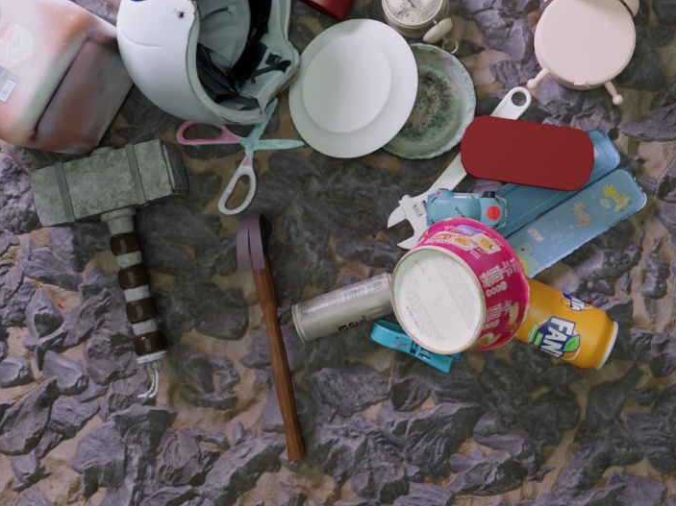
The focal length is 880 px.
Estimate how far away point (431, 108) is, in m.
1.16
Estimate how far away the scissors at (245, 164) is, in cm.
118.7
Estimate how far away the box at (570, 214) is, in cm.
118.8
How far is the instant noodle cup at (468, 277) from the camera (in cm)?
110.2
